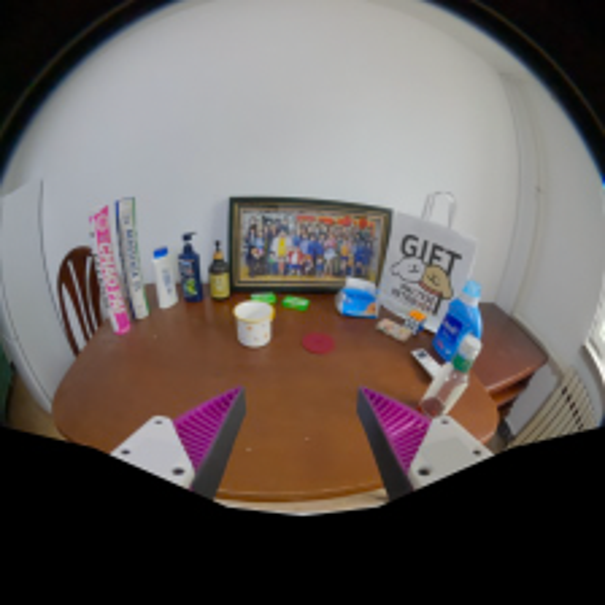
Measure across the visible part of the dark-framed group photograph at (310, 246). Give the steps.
Real size ≈ 32.6 cm
Endpoints: (310, 201), (310, 290)
Size in the image = 290 - 201 = 89 px
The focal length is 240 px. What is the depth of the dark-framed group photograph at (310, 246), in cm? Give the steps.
Distance from the camera = focal length × real size / size in the image = 240 × 32.6 / 89 = 87.9 cm
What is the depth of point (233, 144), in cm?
68.0
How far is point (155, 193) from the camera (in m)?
0.707
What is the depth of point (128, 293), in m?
0.580
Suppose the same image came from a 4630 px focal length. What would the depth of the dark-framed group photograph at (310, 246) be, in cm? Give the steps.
Distance from the camera = focal length × real size / size in the image = 4630 × 32.6 / 89 = 1695.9 cm
